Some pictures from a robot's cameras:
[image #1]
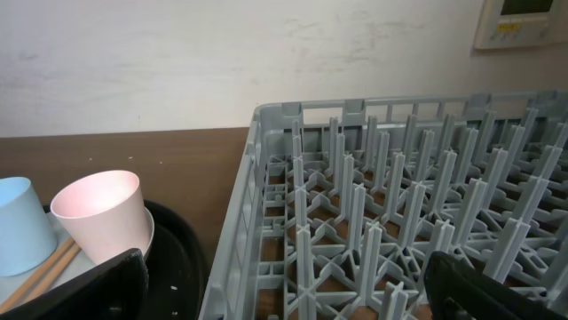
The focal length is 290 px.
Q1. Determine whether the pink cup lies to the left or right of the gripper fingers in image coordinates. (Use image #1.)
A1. Left

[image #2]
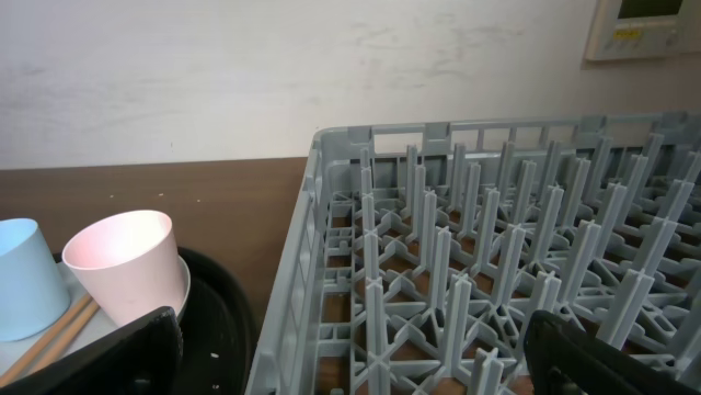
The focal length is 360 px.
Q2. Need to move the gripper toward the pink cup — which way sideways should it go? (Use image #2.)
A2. Left

